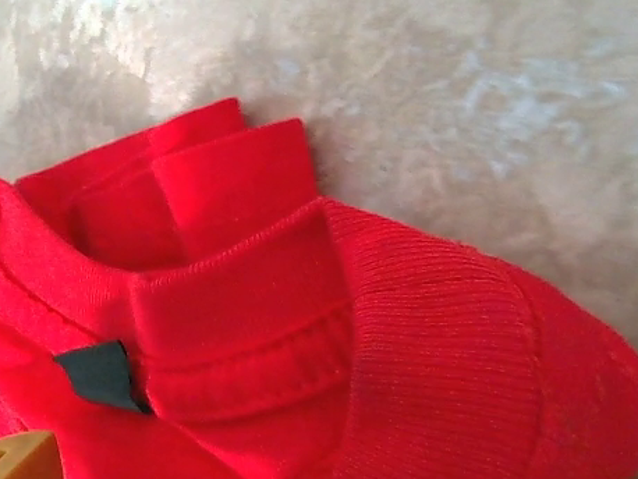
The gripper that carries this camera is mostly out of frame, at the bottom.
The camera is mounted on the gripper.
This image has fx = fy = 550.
- forward reach from the gripper tips to the small black tag @ column 96, row 369: 2.0 cm
- left or right from the fingertips to the small black tag @ column 96, row 369: left
